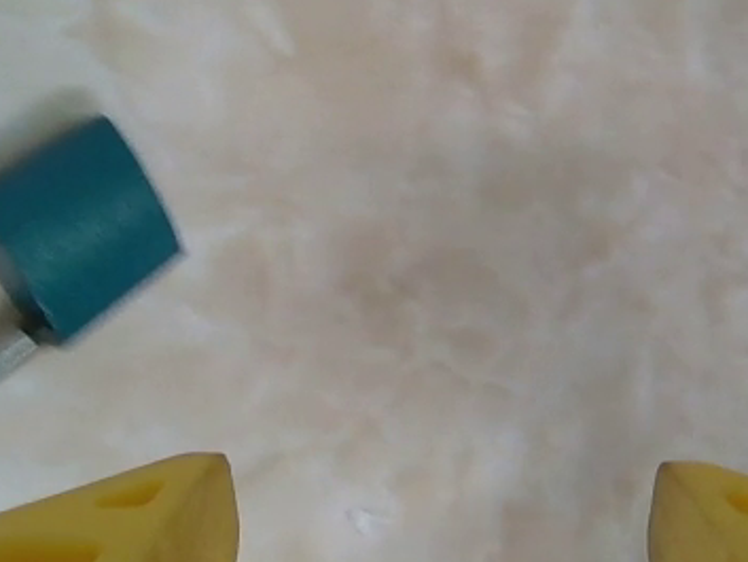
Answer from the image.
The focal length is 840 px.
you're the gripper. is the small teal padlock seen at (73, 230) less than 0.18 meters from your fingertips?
yes
